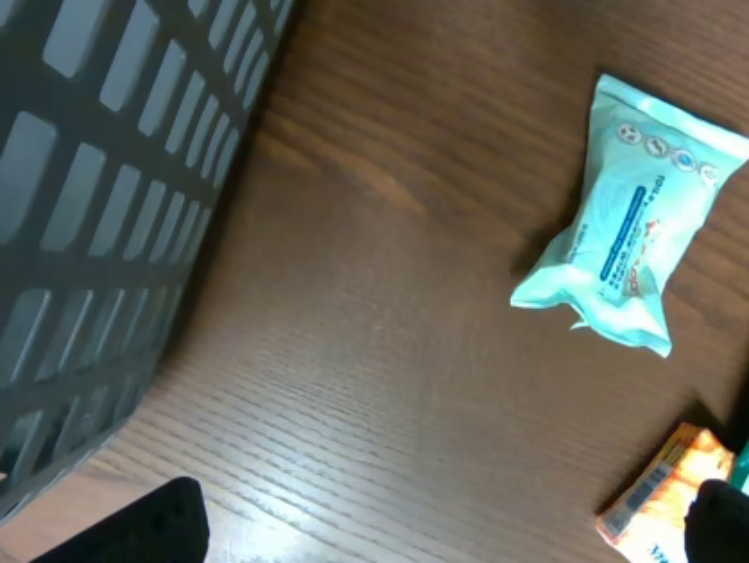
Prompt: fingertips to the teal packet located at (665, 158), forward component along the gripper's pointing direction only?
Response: 21.6 cm

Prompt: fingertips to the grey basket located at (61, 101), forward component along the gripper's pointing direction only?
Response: 5.2 cm

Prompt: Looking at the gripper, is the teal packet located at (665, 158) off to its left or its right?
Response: Right

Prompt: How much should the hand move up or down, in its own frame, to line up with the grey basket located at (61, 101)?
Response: 5.8 cm up

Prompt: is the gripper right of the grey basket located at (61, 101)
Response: Yes

